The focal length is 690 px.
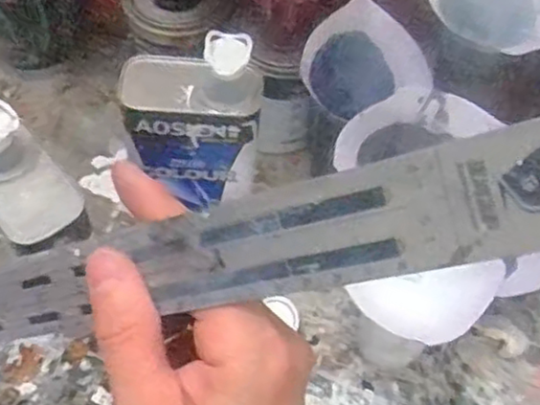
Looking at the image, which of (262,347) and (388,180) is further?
(262,347)

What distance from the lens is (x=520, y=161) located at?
0.170 m

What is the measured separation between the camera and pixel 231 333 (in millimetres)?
221

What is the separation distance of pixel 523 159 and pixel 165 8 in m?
0.562

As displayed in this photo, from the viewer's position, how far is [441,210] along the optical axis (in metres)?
0.181

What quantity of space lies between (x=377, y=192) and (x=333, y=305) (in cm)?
47.6

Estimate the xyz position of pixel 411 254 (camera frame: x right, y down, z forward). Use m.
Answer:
(0.038, 0.014, 0.186)

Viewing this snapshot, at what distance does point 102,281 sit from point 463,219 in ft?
0.396

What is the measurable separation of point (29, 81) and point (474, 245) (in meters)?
0.717

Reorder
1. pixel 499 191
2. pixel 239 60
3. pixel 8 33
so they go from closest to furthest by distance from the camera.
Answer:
pixel 499 191
pixel 239 60
pixel 8 33

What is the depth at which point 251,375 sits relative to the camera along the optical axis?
0.215m

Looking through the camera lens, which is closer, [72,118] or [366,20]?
[366,20]

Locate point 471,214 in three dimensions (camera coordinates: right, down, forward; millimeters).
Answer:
(52, 3, 177)

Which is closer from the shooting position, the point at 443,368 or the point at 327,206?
the point at 327,206

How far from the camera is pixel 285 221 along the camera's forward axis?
20.6cm

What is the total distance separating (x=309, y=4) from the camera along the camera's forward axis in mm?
588

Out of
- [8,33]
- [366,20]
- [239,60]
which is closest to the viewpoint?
[239,60]

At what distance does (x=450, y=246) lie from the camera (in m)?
0.181

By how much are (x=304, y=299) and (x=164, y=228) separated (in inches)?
17.27

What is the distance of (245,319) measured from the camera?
22.0 cm

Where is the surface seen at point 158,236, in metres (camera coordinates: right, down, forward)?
(-0.038, 0.011, 0.232)

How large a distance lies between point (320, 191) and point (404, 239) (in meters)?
0.028

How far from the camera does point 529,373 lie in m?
0.639
